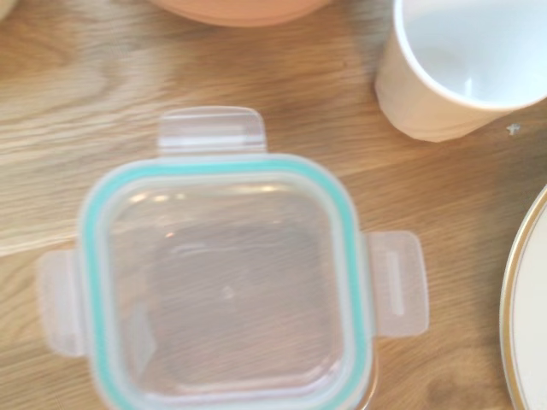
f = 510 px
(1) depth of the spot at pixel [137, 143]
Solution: around 30.8 cm
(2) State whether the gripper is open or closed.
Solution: The gripper can't be seen in this photo, so it isn't possible to tell.
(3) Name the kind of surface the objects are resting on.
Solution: A wooden tabletop
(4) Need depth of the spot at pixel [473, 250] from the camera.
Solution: around 31.2 cm
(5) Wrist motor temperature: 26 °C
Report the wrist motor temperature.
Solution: 26 °C
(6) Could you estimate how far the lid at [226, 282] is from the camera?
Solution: around 29.8 cm
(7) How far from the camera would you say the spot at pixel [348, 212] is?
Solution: around 30.7 cm
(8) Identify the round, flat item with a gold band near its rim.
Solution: It is a white plate, partly in view at the right edge.
